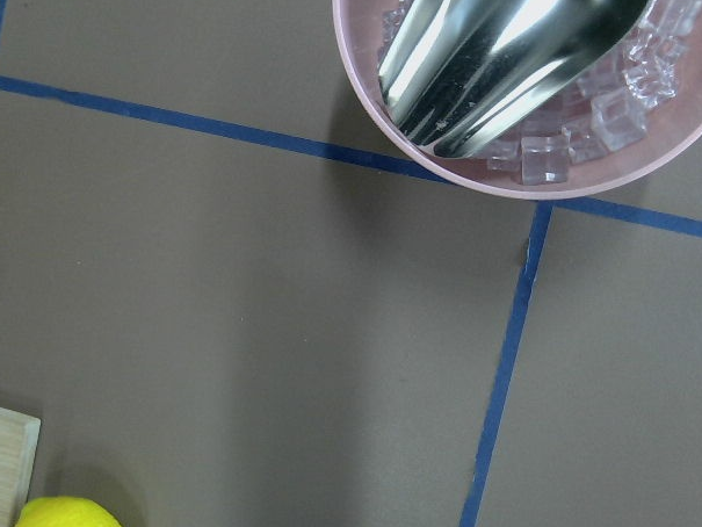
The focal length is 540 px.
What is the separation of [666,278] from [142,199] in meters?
0.354

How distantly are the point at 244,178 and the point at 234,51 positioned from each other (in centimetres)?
8.7

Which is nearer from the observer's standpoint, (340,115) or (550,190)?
(550,190)

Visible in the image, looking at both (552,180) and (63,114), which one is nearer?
(552,180)

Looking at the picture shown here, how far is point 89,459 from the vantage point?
15.12 inches

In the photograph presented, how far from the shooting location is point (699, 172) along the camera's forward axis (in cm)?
34.0

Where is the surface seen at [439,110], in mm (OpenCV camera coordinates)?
(48, -83, 292)

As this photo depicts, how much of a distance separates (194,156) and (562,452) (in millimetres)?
317

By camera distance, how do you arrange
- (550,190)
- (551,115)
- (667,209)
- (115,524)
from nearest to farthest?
(550,190) → (551,115) → (667,209) → (115,524)

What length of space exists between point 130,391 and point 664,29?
404 millimetres

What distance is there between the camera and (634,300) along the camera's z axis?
0.346m

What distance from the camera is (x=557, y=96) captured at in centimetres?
30.0

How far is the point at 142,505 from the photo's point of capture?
0.381 m

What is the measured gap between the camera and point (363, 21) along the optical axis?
0.303m

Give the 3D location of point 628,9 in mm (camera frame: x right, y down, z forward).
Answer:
(132, -121, 257)

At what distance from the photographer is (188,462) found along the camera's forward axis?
0.377 meters

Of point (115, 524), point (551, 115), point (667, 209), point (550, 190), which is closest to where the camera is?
point (550, 190)

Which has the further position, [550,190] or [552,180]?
[552,180]

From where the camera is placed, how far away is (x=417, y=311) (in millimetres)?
359

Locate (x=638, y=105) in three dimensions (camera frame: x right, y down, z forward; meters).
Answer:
(0.157, -0.087, 0.295)

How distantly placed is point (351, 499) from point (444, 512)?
0.064m

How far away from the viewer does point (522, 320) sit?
35.3cm

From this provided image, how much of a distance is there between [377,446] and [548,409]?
0.115 m
